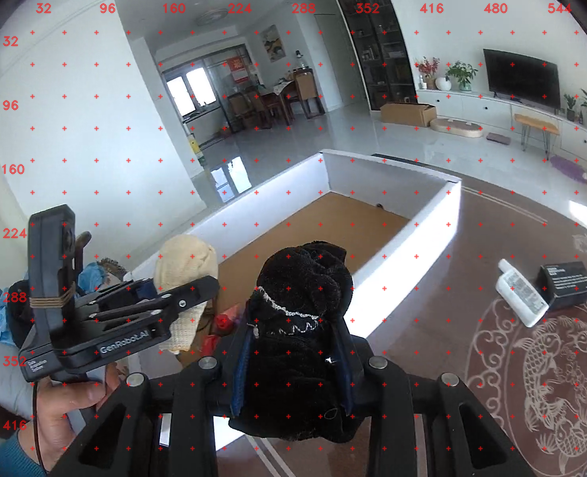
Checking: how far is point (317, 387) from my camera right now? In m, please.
0.084 m.

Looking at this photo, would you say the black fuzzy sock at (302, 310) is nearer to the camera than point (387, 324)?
Yep.

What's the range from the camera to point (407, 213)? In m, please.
0.397 m.

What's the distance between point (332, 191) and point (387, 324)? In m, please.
0.354 m.

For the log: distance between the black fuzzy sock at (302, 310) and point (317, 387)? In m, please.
0.037 m.

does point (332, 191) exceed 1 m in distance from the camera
Nope.

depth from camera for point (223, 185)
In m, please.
2.540 m.

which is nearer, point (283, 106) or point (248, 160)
Point (248, 160).

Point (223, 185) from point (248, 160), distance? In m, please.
0.619 m.

